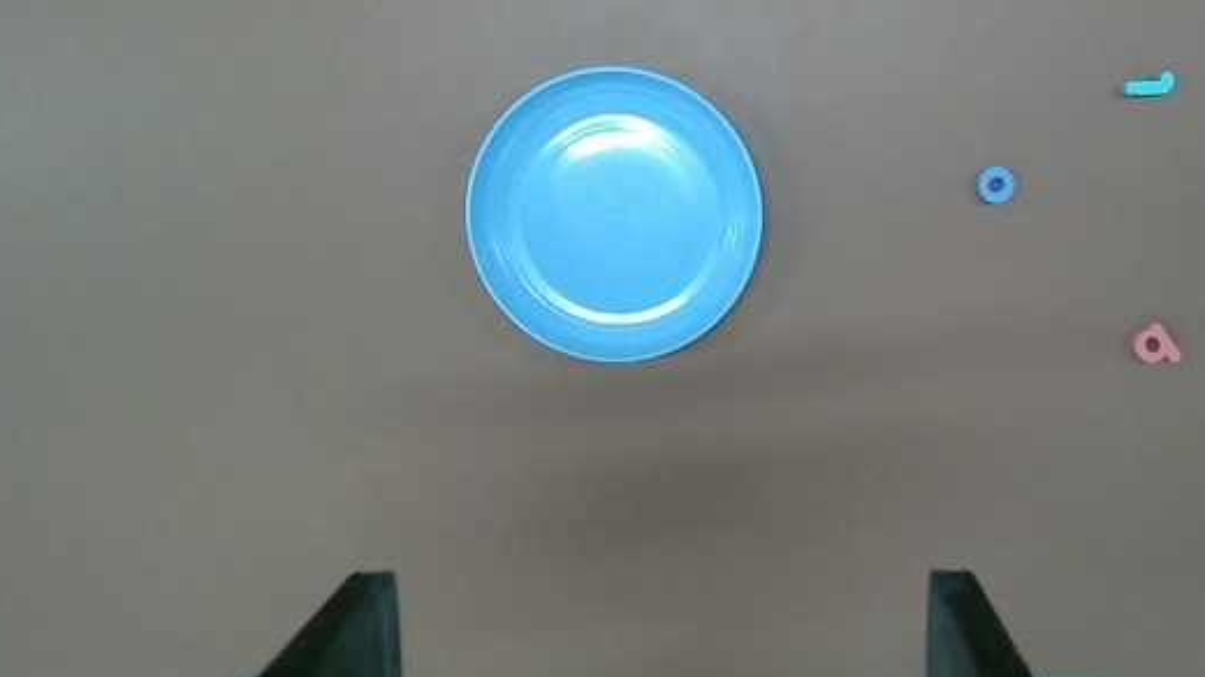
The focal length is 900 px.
### Tell me the width of the blue plate at pixel (615, 195) in the real world. Use centimeters.
19.8 centimeters.

